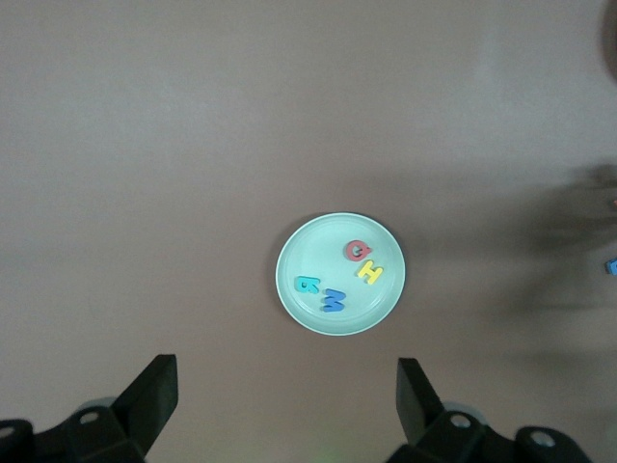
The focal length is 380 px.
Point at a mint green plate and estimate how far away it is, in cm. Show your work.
Position in the image: (315, 264)
Endpoints: (276, 274), (404, 274)
Size in pixels = 404 − 276 = 128 px
Actual size ≈ 19.9 cm
Distance = focal length × actual size ÷ size in pixels = 380 × 19.9 ÷ 128 = 59.1 cm
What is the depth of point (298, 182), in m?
0.564
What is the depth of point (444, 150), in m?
0.568
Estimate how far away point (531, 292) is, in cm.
63.2
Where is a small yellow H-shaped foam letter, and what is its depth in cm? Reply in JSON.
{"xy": [367, 269], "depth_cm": 59.1}
